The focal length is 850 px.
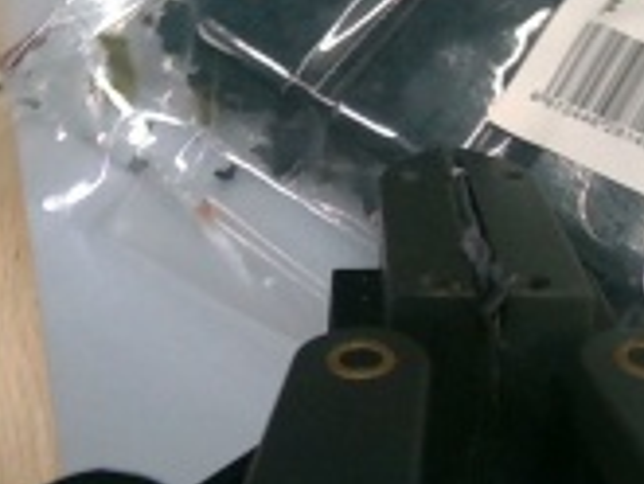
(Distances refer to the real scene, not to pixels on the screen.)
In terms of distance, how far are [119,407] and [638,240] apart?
7.6 centimetres

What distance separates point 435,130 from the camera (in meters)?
0.099

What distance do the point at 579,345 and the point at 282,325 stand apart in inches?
2.14

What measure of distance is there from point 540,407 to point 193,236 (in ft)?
0.225

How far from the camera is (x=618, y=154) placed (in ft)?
0.319

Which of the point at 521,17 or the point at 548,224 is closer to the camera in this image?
the point at 548,224

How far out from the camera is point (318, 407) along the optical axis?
0.066 m

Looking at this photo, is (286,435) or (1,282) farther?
(1,282)

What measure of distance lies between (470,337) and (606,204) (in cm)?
2.7

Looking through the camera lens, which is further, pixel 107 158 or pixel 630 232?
pixel 107 158

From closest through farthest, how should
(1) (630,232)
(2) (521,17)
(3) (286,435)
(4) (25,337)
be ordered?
1. (3) (286,435)
2. (1) (630,232)
3. (2) (521,17)
4. (4) (25,337)

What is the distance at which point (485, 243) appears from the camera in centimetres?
8.1

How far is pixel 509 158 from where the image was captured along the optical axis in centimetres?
9.0

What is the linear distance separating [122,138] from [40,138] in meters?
0.015

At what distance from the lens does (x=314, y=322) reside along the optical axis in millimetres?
113

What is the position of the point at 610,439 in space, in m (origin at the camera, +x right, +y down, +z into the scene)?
(0.022, 0.015, 0.063)

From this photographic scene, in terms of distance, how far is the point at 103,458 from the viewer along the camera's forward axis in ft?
0.402

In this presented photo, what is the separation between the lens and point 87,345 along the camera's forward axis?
12.9 centimetres

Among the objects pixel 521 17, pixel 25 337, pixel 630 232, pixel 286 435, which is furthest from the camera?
pixel 25 337

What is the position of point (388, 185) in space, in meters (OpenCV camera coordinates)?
(0.007, -0.006, 0.090)

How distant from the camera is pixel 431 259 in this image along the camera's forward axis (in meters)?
0.079

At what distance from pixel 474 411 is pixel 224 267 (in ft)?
0.195

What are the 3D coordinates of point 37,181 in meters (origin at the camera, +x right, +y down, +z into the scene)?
(-0.046, -0.010, 0.139)
